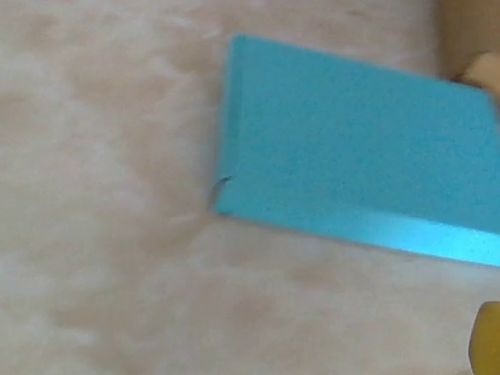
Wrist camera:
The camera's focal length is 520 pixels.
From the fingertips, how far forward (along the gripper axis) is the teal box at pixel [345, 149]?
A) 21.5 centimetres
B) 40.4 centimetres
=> A
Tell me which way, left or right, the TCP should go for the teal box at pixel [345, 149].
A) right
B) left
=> A
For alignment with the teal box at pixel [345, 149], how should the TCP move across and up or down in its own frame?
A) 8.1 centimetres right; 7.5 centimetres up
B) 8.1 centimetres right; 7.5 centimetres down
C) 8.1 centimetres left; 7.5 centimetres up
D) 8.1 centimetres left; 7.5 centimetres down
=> B
